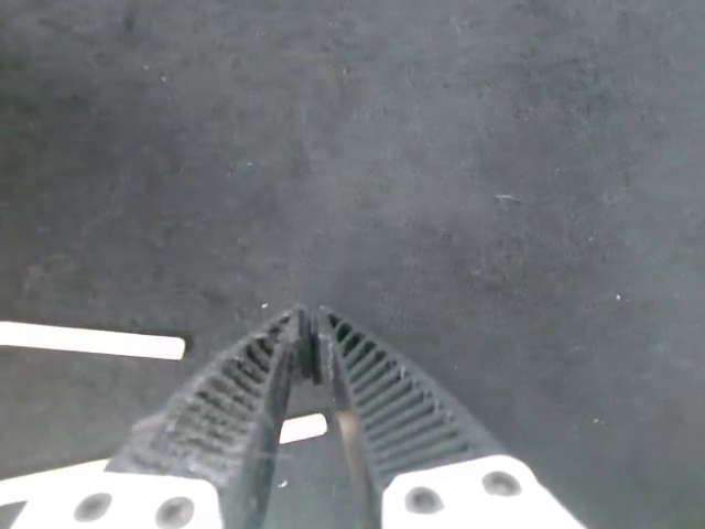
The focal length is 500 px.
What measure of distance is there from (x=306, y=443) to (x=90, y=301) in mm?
79

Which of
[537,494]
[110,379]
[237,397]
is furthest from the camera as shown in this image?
[110,379]

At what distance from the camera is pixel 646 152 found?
0.567 ft

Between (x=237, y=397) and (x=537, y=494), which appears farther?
(x=237, y=397)

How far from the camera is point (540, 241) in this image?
0.540 ft

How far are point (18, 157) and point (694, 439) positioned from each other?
235mm

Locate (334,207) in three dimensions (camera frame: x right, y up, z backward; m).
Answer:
(-0.004, 0.015, -0.160)

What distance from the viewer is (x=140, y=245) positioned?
0.504 feet

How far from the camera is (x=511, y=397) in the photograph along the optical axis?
16.1 centimetres

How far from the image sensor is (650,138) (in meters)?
0.174

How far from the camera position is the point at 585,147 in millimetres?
170

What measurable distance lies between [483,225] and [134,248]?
110 mm

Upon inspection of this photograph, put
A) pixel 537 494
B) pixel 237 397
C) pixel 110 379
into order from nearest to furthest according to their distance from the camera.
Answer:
1. pixel 537 494
2. pixel 237 397
3. pixel 110 379

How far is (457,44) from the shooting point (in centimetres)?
16.8

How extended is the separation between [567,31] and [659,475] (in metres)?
0.152

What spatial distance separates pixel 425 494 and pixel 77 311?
11.9cm

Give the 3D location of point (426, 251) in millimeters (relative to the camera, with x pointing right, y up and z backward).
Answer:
(26, 1, -161)

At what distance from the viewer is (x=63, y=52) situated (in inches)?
6.09

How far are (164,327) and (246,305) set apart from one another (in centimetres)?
2.5

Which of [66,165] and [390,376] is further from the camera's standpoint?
[66,165]

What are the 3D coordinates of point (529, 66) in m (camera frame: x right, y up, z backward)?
(0.062, 0.064, -0.170)

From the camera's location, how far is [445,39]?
16.8 cm

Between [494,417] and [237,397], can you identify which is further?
[494,417]
